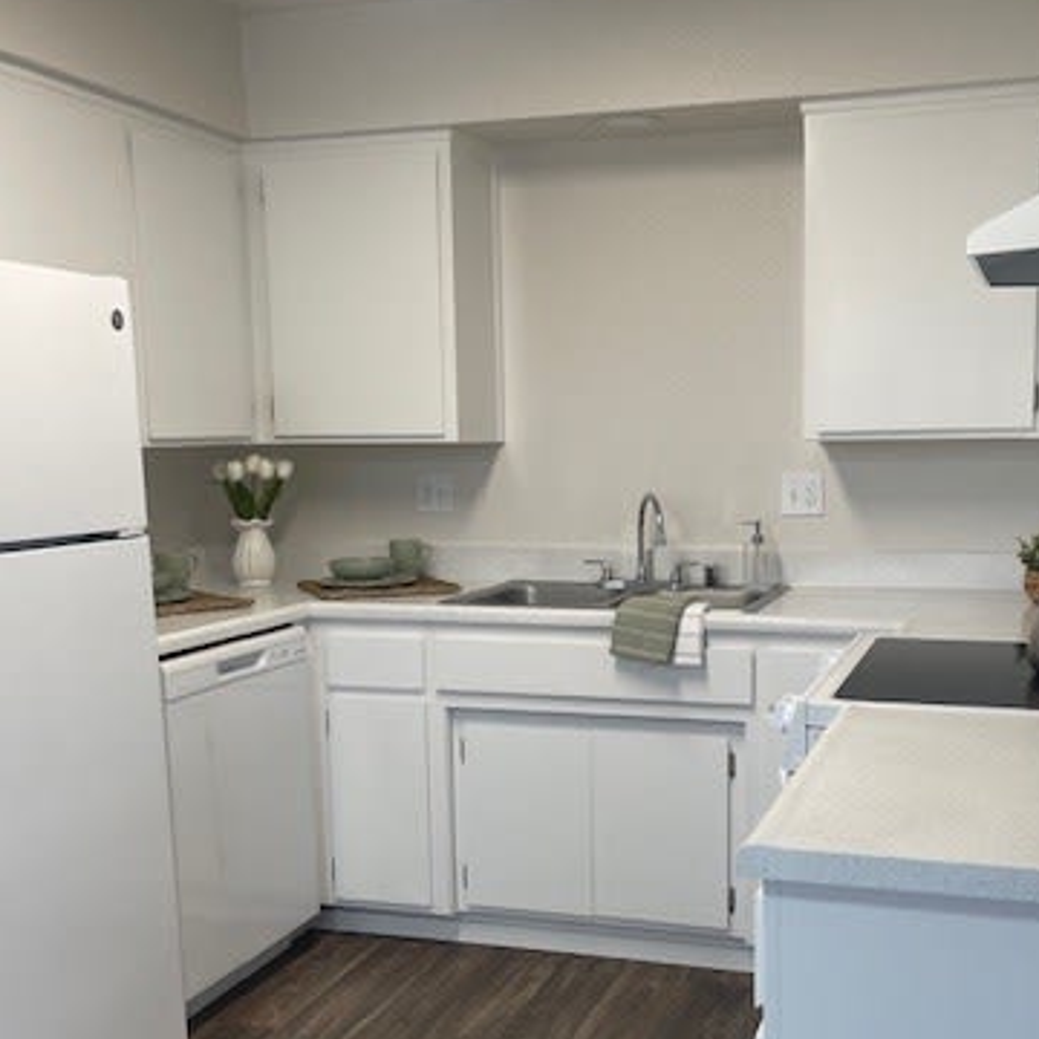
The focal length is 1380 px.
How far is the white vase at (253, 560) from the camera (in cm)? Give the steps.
Opposite edges: (253, 520), (253, 591)
Actual size: about 19.7 cm
Size in pixels = 591 - 520 = 71 px
Distance = focal length * actual size / size in pixels = 1380 * 19.7 / 71 = 382.9 cm
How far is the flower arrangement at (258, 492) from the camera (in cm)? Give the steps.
Opposite edges: (215, 475), (292, 475)
Actual size: about 21.4 cm
Size in pixels = 292 - 215 = 77 px
Distance = focal length * actual size / size in pixels = 1380 * 21.4 / 77 = 383.5 cm
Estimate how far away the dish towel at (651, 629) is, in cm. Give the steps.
Opposite edges: (610, 630), (704, 630)
Actual size: about 21.9 cm
Size in pixels = 704 - 610 = 94 px
Distance = focal length * actual size / size in pixels = 1380 * 21.9 / 94 = 321.5 cm
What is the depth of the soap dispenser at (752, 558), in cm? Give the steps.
Opposite edges: (753, 520), (753, 588)
Actual size: about 18.5 cm
Size in pixels = 588 - 520 = 68 px
Distance = focal length * actual size / size in pixels = 1380 * 18.5 / 68 = 375.4 cm
